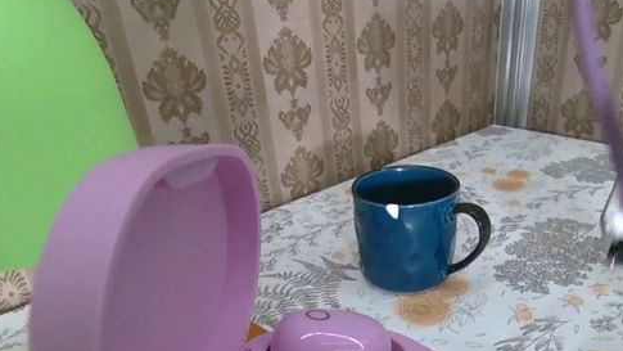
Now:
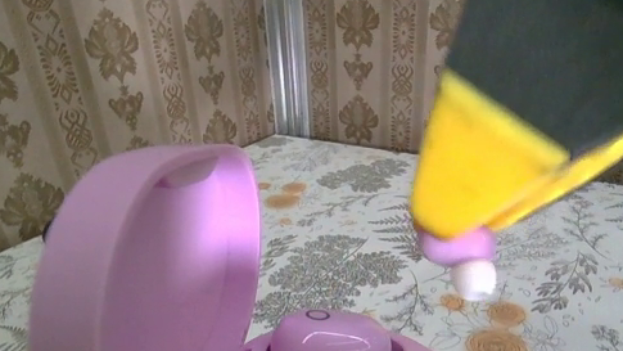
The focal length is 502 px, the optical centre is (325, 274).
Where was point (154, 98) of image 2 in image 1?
[399, 88]
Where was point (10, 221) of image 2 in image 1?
[286, 183]
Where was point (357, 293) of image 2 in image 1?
[589, 269]
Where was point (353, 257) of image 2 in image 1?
[583, 239]
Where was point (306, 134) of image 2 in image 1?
[523, 125]
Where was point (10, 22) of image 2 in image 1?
[312, 27]
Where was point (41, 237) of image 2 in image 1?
[306, 198]
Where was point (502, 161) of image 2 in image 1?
out of view
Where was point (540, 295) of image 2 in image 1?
out of view
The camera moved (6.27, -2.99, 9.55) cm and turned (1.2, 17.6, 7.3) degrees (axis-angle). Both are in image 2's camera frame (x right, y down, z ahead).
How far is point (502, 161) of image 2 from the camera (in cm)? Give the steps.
Match in image 1: out of view, so can't triangulate
Depth: about 11.1 cm
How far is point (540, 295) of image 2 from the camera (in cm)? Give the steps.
Match in image 1: out of view, so can't triangulate
Depth: about 38.0 cm
